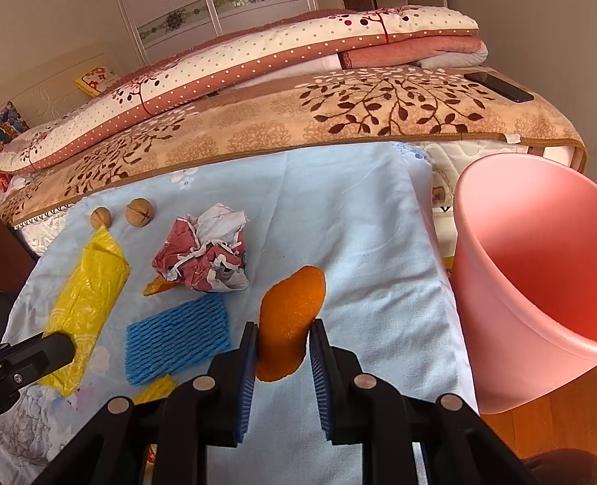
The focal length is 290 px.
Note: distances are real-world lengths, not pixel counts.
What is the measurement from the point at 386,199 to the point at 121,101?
0.76m

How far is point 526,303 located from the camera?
0.12 meters

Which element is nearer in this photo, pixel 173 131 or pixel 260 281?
pixel 260 281

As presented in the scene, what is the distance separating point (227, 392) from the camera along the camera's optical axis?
0.07 m

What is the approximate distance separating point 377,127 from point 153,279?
0.37m

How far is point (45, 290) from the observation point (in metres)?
0.27

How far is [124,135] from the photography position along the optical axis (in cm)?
62.4

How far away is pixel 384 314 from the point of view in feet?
0.57

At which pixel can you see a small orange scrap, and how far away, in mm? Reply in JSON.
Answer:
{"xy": [158, 287], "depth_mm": 216}

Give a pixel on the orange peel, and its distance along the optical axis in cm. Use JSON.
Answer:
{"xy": [290, 315], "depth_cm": 11.4}

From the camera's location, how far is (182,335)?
18.6 cm

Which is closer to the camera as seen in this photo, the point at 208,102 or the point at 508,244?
the point at 508,244

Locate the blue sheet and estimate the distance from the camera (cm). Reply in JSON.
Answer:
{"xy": [357, 231], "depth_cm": 23.4}

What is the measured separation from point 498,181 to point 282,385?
27.2 centimetres

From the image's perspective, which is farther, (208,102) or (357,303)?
(208,102)

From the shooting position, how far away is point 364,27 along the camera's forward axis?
1.540 ft

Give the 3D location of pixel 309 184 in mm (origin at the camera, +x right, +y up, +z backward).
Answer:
(12, 62, -298)

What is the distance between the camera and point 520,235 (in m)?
0.27

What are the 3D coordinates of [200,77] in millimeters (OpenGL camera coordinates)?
(-225, 395, -565)

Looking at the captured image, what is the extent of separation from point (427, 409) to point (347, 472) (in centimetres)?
8.1

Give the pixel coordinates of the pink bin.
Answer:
(556, 278)
